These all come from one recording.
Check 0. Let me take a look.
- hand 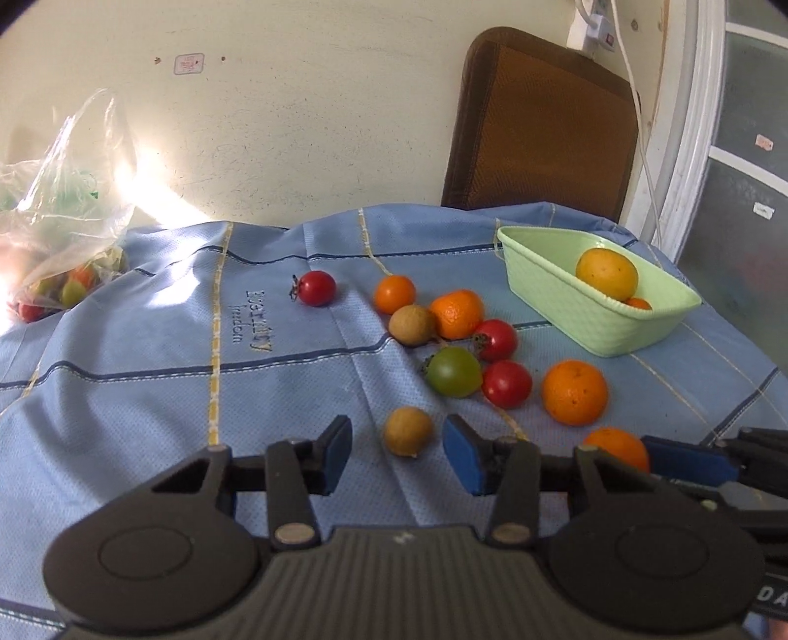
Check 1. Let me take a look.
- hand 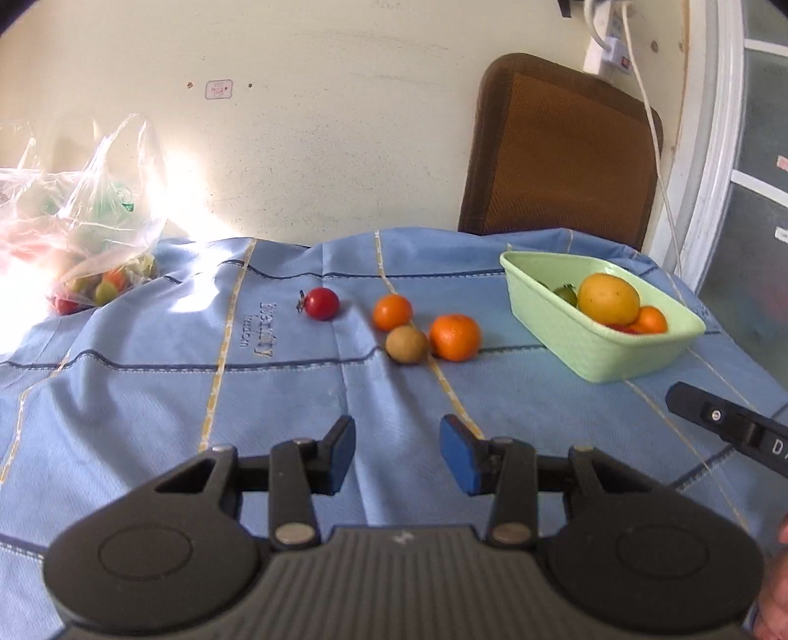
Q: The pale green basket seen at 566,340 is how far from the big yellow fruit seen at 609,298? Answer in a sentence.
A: The distance from the big yellow fruit seen at 609,298 to the pale green basket seen at 566,340 is 0.072 meters.
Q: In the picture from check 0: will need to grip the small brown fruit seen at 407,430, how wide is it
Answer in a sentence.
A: Edge to edge, the small brown fruit seen at 407,430 spans 0.023 meters.
